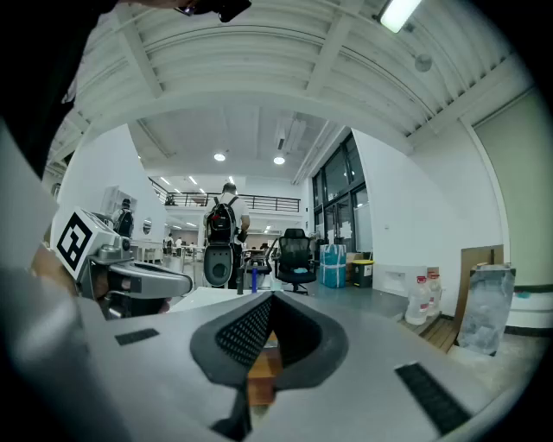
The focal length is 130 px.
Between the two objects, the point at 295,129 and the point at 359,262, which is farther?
the point at 295,129

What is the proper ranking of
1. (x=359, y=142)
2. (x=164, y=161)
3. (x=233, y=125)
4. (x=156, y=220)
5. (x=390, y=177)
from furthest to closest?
(x=164, y=161) > (x=233, y=125) > (x=156, y=220) > (x=359, y=142) > (x=390, y=177)

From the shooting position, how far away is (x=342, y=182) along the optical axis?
3.999 m

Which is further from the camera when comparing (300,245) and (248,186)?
(248,186)

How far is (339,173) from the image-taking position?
4.182 metres

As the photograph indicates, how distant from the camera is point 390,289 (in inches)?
66.07

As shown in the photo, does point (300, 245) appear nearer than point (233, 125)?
Yes

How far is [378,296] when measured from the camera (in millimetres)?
1640

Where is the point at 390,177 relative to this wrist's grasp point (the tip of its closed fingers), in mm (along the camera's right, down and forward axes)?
(2188, -993, 1820)

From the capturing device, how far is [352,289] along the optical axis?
2.120 meters

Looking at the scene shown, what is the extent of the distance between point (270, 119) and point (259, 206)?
12.997 feet

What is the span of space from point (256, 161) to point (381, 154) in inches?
221.90

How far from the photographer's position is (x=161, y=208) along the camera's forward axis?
12.733 ft

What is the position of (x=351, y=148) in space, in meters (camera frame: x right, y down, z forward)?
(2.401, -2.503, 3.493)

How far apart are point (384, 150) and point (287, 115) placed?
3382 millimetres

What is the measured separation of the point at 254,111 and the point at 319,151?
2.852 meters

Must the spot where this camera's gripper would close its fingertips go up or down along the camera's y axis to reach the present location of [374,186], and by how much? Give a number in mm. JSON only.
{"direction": "up", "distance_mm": 906}

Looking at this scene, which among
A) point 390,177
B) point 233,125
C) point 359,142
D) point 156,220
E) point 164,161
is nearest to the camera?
point 390,177

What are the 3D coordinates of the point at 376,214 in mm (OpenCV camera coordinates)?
(2080, -252, 2328)

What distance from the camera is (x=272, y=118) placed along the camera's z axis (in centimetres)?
395.7

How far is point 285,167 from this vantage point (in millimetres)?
6596

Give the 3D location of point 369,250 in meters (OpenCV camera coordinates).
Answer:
(2.285, 0.597, 2.790)

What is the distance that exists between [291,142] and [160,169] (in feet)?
23.020

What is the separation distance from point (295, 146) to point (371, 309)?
18.903 ft

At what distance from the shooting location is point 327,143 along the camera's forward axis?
4023mm

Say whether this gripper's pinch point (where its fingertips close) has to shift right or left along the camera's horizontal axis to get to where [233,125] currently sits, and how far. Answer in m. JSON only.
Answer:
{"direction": "left", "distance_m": 1.669}

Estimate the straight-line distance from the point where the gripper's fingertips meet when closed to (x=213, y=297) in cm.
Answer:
77.6
